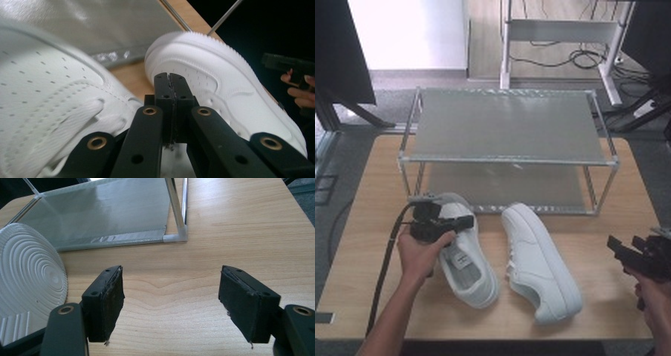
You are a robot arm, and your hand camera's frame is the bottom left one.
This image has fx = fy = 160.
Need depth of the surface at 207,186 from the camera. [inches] Looks like 12.3 inches.
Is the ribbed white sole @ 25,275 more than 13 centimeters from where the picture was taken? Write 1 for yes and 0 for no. 1
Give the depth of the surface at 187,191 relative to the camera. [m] Depth: 0.317 meters.
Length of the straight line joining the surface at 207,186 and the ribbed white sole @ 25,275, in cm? roughly 32.4 centimeters
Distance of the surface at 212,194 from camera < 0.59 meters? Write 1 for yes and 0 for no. 1
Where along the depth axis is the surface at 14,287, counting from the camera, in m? 0.158 meters or so.
